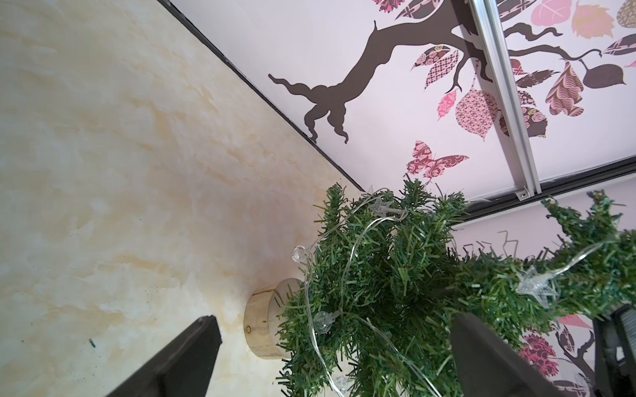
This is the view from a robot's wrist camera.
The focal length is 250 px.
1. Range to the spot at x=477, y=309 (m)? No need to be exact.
0.17 meters
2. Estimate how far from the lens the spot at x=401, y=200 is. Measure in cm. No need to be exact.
28 centimeters
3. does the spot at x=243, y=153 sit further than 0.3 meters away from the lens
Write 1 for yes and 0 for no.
1
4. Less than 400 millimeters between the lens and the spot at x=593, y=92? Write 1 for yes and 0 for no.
0
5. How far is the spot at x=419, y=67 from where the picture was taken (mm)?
518 millimeters
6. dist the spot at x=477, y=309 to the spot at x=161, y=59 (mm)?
481 millimeters
